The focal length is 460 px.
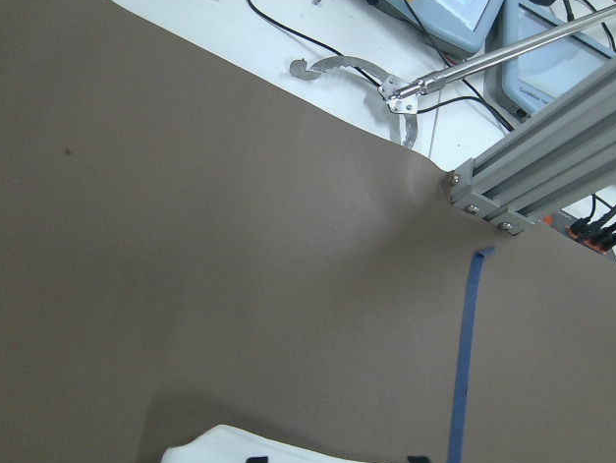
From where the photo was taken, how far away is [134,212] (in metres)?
0.259

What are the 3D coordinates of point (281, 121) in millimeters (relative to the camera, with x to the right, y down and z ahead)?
(-19, -78, 325)

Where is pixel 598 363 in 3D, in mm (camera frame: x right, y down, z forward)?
(226, 102, 353)

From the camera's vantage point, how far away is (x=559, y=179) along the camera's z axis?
0.298 meters

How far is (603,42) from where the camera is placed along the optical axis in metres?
0.766

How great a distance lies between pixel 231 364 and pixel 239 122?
159 millimetres

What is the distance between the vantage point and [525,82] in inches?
23.69

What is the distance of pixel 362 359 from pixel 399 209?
0.115m

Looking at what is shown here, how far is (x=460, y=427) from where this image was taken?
28.6 centimetres

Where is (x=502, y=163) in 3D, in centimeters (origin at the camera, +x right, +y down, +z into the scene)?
(13.0, -4.5, 30.7)

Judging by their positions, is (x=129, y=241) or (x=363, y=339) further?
(x=363, y=339)

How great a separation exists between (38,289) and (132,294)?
0.044m

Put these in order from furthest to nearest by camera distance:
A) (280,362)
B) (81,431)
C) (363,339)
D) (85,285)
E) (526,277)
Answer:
1. (526,277)
2. (363,339)
3. (280,362)
4. (85,285)
5. (81,431)

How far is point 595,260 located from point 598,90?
200 mm

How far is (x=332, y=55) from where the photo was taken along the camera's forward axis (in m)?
0.521

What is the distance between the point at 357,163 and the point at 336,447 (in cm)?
19.1

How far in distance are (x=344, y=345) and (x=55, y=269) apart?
6.49 inches

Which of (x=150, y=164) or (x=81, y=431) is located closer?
(x=81, y=431)

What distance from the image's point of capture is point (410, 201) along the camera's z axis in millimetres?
342

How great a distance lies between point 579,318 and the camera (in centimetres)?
36.4

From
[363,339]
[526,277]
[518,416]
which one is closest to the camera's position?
[363,339]

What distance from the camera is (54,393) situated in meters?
0.211

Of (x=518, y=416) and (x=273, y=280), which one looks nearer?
(x=273, y=280)
